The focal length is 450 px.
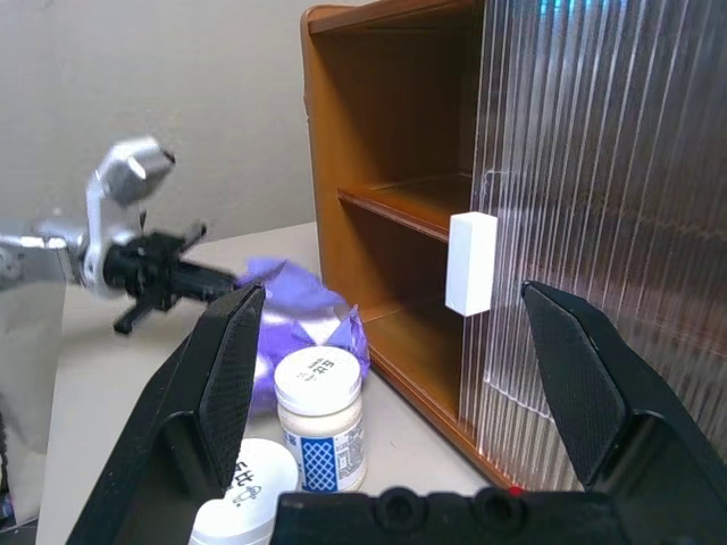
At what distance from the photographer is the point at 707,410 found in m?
0.180

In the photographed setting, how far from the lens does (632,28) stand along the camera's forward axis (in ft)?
0.541

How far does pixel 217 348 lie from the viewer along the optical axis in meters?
0.078

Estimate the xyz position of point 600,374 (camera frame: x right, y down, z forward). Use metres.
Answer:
(0.041, 0.017, 0.075)

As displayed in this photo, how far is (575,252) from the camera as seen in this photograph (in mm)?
208

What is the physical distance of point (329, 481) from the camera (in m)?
0.289

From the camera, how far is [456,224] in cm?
24.9

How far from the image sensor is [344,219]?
43.4 centimetres

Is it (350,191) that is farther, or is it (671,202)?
(350,191)

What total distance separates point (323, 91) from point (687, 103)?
0.944 feet

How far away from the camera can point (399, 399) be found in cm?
38.5

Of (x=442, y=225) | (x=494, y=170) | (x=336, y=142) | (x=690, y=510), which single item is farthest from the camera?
(x=336, y=142)

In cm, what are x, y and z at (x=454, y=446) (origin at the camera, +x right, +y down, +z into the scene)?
(7.3, 13.3, 33.6)

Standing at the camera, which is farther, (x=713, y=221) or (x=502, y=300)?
(x=502, y=300)

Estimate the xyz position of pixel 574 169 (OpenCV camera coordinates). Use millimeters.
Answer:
(96, -45, 198)

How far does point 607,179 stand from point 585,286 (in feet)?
0.165

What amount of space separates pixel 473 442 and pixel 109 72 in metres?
0.920

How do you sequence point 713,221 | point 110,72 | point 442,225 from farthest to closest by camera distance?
point 110,72
point 442,225
point 713,221

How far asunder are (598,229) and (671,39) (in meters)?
0.075

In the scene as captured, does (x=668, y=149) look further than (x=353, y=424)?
No

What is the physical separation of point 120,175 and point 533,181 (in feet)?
0.915

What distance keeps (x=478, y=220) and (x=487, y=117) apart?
53mm

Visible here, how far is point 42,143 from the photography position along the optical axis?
2.767 feet
